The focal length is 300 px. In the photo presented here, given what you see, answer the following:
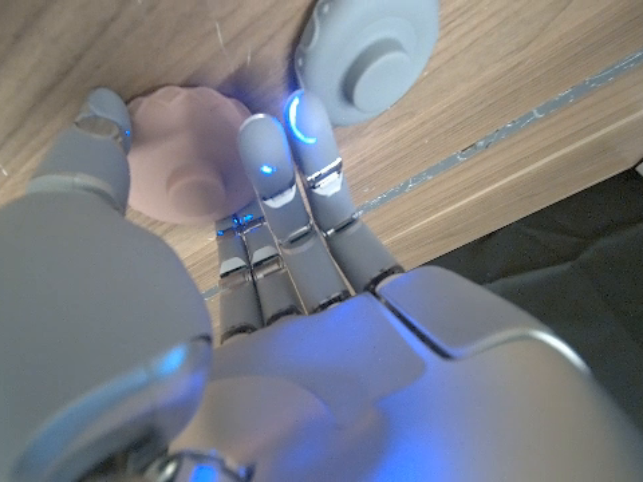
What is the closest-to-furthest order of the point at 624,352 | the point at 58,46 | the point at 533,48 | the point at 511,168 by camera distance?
the point at 58,46
the point at 533,48
the point at 511,168
the point at 624,352

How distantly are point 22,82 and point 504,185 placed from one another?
1.247ft

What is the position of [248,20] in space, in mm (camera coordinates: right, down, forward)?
(-28, -75, 109)

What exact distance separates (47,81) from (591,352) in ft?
1.78

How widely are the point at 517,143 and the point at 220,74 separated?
0.26 m

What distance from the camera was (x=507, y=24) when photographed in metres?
0.17

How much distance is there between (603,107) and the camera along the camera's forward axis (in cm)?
28.2

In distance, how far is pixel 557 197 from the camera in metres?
0.45

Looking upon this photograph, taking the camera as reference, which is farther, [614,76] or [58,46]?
[614,76]

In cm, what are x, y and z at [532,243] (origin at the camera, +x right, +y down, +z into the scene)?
(28.5, 0.3, 46.7)

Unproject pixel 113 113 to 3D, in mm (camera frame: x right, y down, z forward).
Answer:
(-71, -40, 93)

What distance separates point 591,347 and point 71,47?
53.6 cm

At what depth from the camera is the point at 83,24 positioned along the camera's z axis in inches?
3.44

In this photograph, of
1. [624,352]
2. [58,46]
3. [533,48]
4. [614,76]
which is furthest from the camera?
[624,352]

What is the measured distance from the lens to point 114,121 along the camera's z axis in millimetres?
92

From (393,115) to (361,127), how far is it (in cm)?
2.0

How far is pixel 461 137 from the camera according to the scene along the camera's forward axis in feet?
0.77

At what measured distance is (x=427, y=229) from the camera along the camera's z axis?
0.37m

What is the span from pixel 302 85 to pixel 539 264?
45.1cm

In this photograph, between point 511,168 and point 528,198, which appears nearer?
point 511,168

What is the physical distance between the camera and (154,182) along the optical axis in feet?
0.40

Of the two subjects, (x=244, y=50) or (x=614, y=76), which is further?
(x=614, y=76)

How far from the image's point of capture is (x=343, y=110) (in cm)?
13.7
